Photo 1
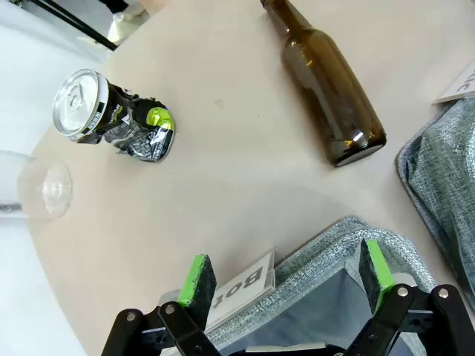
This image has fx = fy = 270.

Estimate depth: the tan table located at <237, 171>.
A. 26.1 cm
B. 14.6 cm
A.
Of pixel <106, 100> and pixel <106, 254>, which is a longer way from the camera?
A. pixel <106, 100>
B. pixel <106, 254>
B.
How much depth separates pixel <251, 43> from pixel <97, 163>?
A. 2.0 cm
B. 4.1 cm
B.
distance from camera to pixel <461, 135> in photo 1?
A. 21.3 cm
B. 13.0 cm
B.
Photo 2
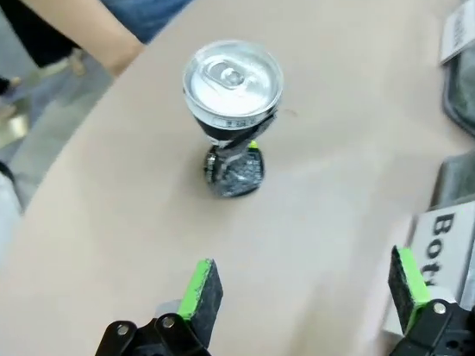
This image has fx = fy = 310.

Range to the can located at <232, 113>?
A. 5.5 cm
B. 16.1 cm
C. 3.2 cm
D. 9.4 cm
B.
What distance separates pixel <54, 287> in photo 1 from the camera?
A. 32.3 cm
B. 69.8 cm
A.
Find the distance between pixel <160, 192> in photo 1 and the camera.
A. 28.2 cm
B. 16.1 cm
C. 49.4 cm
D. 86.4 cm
A.
